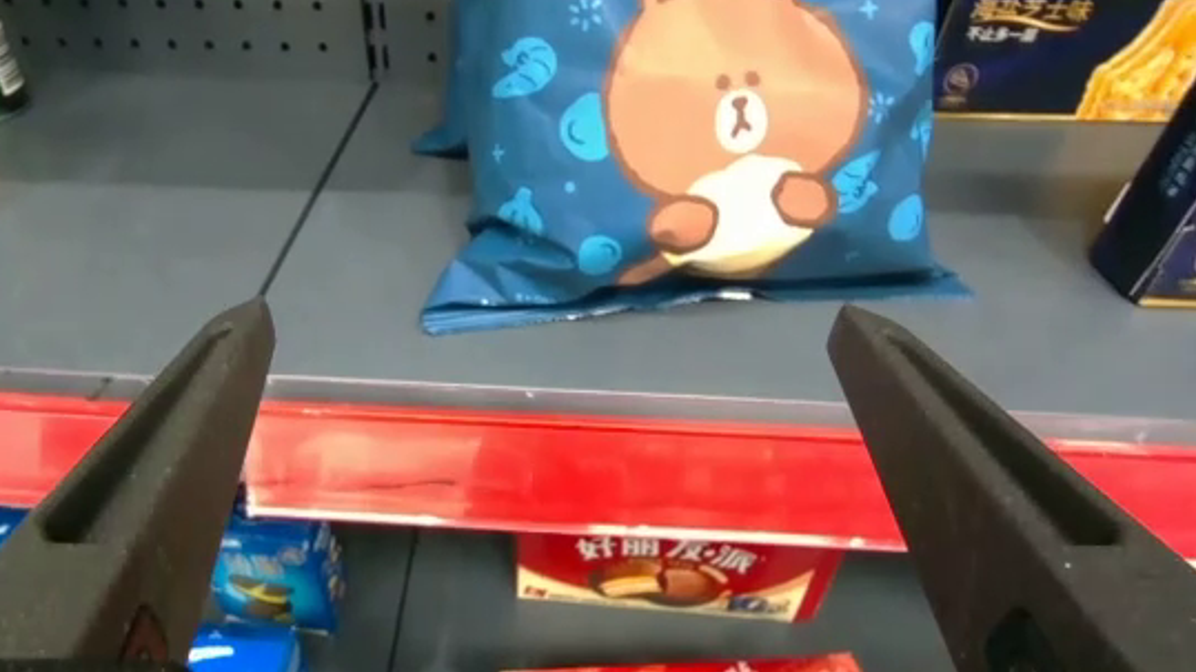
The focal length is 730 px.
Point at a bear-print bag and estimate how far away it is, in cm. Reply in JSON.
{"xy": [744, 127], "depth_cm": 21.2}
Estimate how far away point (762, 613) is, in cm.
56.4
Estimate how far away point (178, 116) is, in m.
0.38
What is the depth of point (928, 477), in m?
0.10
